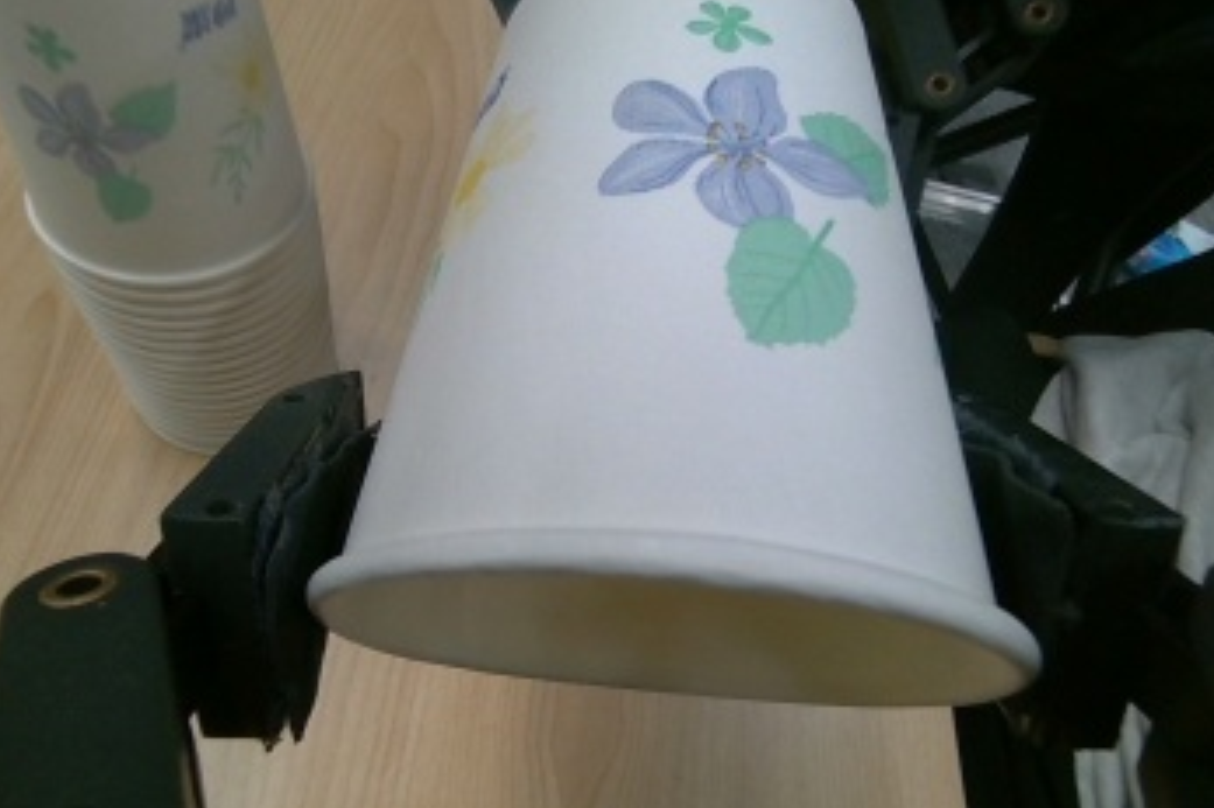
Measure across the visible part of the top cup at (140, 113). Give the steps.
Physical size ≈ 5.9 cm
Edge pixels: (15, 148), (278, 76)
Size in pixels = √((278 − 15)² + (148 − 76)²) = 273 px
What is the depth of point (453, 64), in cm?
39.4
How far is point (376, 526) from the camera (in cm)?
7.0
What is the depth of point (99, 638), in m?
0.06
